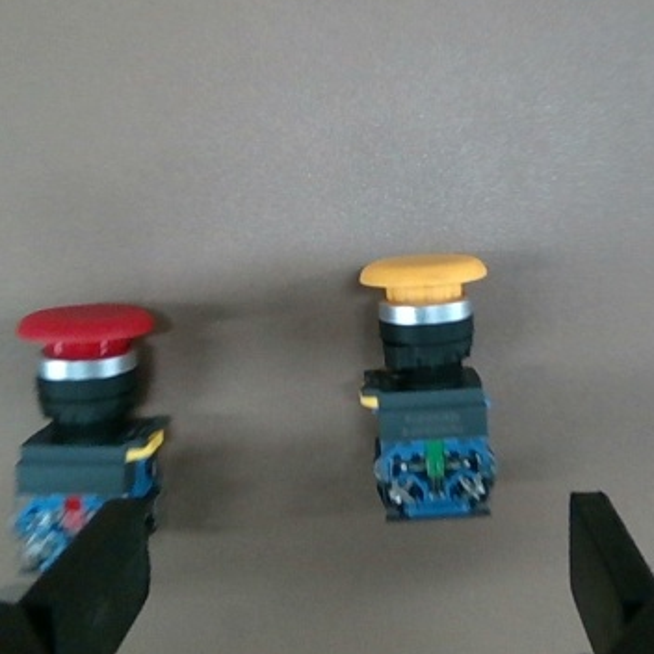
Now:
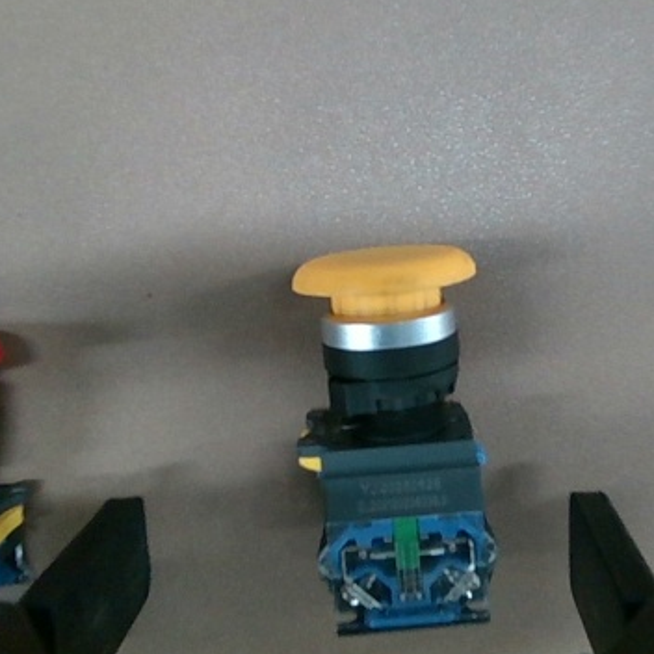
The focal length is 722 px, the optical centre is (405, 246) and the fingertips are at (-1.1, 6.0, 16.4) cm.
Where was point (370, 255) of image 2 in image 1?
[413, 260]
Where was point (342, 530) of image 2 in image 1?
[391, 447]
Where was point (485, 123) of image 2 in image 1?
[496, 167]
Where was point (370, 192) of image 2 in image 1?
[412, 215]
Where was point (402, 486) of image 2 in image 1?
[433, 418]
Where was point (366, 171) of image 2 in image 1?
[409, 200]
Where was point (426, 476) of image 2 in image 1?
[449, 412]
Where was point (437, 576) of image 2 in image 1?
[455, 482]
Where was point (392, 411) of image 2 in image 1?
[428, 366]
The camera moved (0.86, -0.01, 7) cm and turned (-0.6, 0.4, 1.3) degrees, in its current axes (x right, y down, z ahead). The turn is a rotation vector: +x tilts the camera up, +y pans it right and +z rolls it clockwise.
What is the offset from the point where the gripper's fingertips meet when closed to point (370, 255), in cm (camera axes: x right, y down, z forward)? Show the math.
Match in image 1: (413, 260)
Lens distortion: small
Corrected for the turn = (413, 260) rotated by (0.6, -0.4, -1.3) degrees = (408, 252)
Disparity in x = 408 - 370 = 38 px
Pixels from centre = 408 - 405 = 3 px
Depth = (focal length * move right - pixels from centre * move ahead) / disparity = (722 * 0.86 - 3 * 7) / 38 = (620.92 - 21) / 38 = 599.92 / 38 = 15.8 cm
Right of the camera = (x - centre x) * depth / focal length = (370 - 405) * 15.8 / 722 = -0.8 cm
Down from the camera = (y - centre y) * depth / focal length = (255 - 246) * 15.8 / 722 = 0.2 cm
Offset = (right, down, depth) - fingertips = (-0.8, 0.2, 15.8) - (-1.1, 6.0, 16.4) = (0.3, -5.8, -0.6) cm
Is that point where the fingertips would close? no
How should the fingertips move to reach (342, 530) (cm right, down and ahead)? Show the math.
Match in image 1: (391, 447)
Lens distortion: small
Corrected for the turn = (391, 447) rotated by (0.6, -0.4, -1.3) degrees = (390, 439)
Disparity in y = 439 - 530 = -91 px
Pixels from centre = 439 - 246 = 193 px
Depth = (focal length * move down - pixels from centre * move ahead) / disparity = (722 * (-0.01) - 193 * 7) / (-91) = (-7.22 - 1351) / (-91) = -1358.22 / (-91) = 14.9 cm
Right of the camera = (x - centre x) * depth / focal length = (342 - 405) * 14.9 / 722 = -1.3 cm
Down from the camera = (y - centre y) * depth / focal length = (530 - 246) * 14.9 / 722 = 5.9 cm
Offset = (right, down, depth) - fingertips = (-1.3, 5.9, 14.9) - (-1.1, 6.0, 16.4) = (-0.2, -0.1, -1.5) cm
Is that point where the fingertips would close? yes
